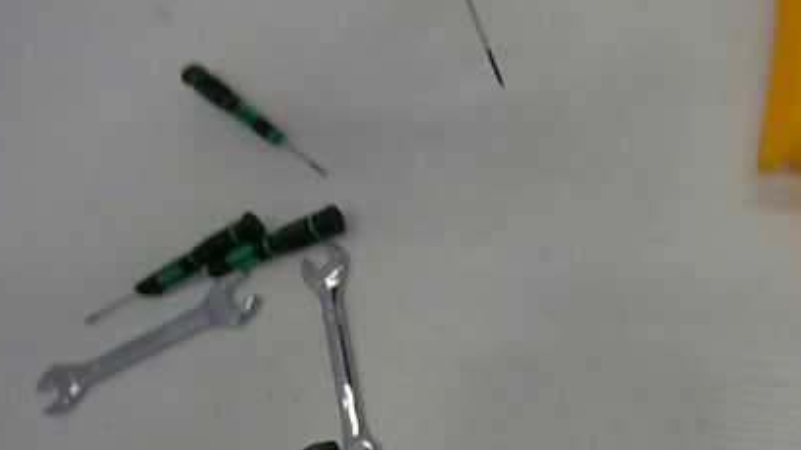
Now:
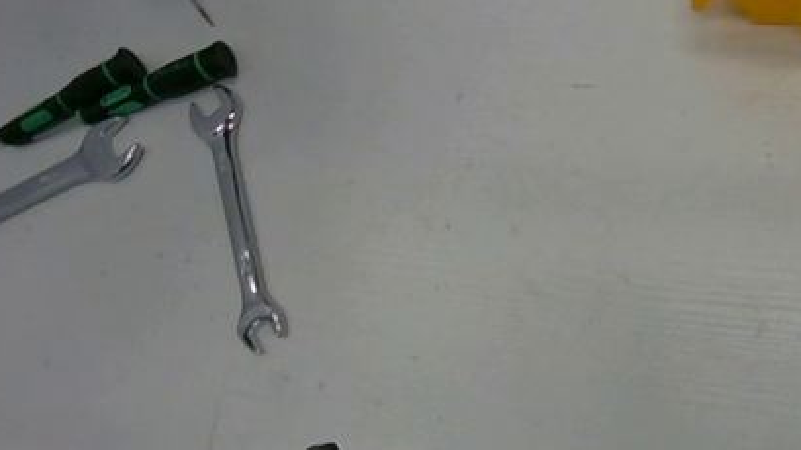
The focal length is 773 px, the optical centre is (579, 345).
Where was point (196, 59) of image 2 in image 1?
[310, 221]
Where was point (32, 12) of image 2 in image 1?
[171, 181]
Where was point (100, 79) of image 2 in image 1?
[226, 238]
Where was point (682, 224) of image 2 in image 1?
[754, 366]
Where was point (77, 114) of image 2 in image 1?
[204, 268]
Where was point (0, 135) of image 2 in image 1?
[138, 288]
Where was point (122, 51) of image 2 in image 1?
[247, 215]
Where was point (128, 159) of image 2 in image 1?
[246, 308]
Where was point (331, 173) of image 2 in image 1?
[427, 320]
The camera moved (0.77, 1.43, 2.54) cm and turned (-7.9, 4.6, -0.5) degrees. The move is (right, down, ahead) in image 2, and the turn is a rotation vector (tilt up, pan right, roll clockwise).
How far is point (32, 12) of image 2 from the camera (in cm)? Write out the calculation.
Same point in image 1: (171, 181)
Lens distortion: too large to triangulate
Estimated depth ≈ 45.0 cm
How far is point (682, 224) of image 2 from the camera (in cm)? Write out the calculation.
Same point in image 1: (754, 366)
Lens distortion: small
Without the rotation = (754, 366) rotated by (7.9, -4.6, 0.5) degrees = (691, 261)
Parallax in y = 261 − 224 = 37 px
Pixels from centre = 261 − 345 = -84 px
Depth = (focal length × move down − pixels from centre × move ahead) ÷ parallax = (773 × 1.43 − (-84) × 2.54) ÷ 37 = (1105.39 − (-213.36)) ÷ 37 = 1318.75 ÷ 37 = 35.6 cm
